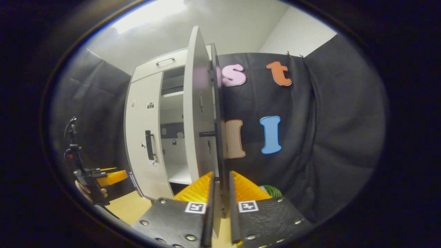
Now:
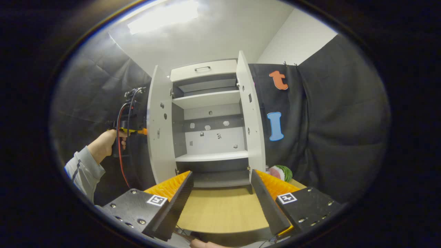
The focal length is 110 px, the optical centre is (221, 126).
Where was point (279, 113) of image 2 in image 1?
[277, 118]
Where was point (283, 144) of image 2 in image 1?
[279, 158]
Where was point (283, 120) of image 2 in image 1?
[282, 127]
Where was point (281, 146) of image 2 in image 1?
[276, 161]
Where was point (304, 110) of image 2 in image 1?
[311, 115]
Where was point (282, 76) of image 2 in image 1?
[284, 68]
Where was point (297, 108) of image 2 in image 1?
[302, 111]
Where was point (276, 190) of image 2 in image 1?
on the gripper
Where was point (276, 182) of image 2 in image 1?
on the gripper
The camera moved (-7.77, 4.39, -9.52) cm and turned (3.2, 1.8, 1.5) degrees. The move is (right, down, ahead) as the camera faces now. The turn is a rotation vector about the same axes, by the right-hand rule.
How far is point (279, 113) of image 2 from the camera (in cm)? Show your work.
Same point in image 1: (277, 118)
Lens distortion: too large to triangulate
Depth: about 41.7 cm
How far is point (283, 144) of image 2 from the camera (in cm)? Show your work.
Same point in image 1: (279, 158)
Lens distortion: too large to triangulate
Depth: about 40.0 cm
